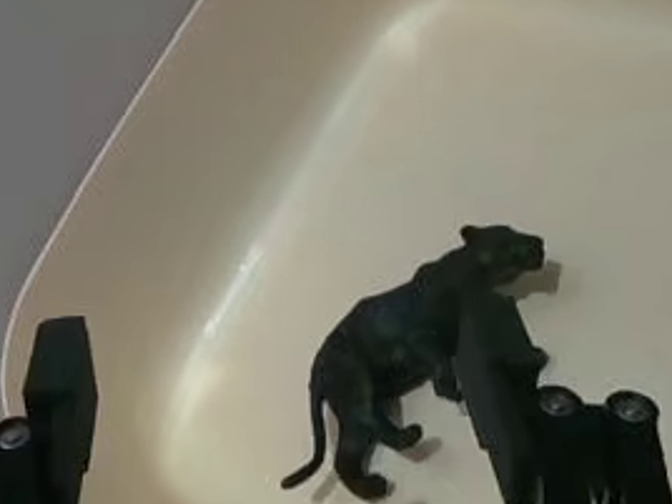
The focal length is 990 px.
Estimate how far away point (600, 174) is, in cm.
32.3
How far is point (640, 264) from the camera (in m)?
0.301
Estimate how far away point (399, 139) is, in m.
0.375
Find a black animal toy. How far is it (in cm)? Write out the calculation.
Position in the image: (389, 344)
Opposite edges: (334, 465), (479, 227)
Apparent span = √((479 - 334)² + (465 - 227)²) = 279 px
Actual span ≈ 8.9 cm
Depth = focal length · actual span / apparent span = 990 · 8.9 / 279 = 31.6 cm
